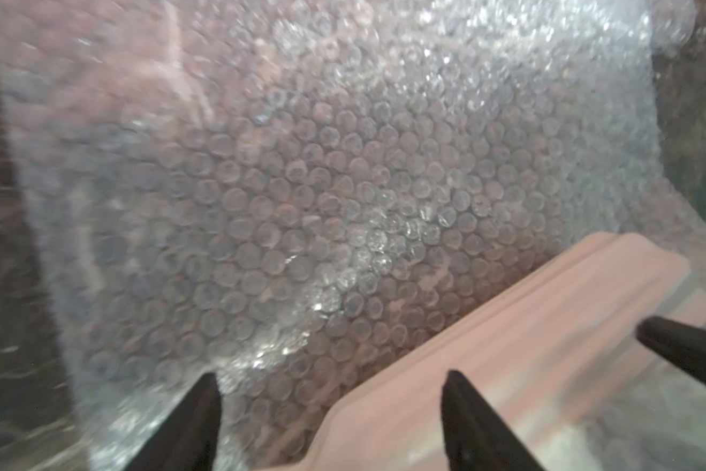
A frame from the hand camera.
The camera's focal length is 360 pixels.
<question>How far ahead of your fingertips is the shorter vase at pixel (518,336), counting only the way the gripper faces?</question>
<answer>Around 3 cm to go.</answer>
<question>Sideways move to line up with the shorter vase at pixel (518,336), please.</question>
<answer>Something like 7 cm right.</answer>
